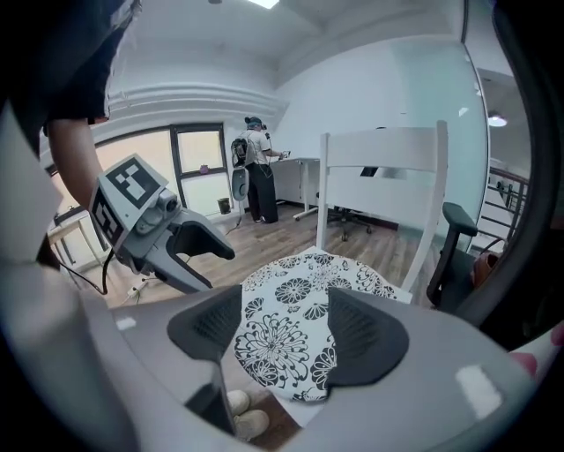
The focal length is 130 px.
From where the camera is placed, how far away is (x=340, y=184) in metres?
0.399

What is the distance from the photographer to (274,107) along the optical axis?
2018mm

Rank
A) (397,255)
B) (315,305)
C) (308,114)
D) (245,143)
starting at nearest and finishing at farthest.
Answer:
(315,305)
(397,255)
(245,143)
(308,114)

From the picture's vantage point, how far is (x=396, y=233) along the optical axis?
135.5 cm

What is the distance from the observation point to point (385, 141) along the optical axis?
255 millimetres

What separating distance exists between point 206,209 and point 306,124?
2.342 metres

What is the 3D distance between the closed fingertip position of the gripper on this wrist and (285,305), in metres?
0.247

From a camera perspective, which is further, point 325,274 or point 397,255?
point 397,255

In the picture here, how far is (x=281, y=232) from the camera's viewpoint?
1.684 meters

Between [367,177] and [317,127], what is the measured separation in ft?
6.589

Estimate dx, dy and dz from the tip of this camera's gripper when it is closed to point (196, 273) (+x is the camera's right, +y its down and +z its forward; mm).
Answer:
(-103, 7, 34)

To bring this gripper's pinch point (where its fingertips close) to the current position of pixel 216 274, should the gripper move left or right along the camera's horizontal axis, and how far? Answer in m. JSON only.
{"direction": "left", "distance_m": 0.583}

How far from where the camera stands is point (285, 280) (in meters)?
0.390

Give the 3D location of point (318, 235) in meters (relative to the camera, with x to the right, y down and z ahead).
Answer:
(0.134, 0.043, 0.522)

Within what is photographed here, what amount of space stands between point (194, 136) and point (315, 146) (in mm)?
2107

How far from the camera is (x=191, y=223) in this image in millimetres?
178

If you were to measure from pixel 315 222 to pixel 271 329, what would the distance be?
1.724 metres

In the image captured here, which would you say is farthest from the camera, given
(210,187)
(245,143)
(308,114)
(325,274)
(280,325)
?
(210,187)

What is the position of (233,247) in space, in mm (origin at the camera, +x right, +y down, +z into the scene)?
(-573, 259, 1423)

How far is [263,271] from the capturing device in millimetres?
415

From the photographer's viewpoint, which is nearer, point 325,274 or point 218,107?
point 325,274

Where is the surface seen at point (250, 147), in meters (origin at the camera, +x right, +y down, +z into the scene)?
(-0.442, -0.984, 1.543)

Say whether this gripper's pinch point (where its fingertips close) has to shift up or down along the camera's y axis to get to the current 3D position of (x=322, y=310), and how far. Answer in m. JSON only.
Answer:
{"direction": "down", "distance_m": 0.154}

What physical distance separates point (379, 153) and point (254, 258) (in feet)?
3.938

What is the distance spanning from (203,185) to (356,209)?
2.586m

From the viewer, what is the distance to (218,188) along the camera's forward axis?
2.387 meters

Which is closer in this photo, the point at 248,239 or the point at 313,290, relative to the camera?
the point at 313,290
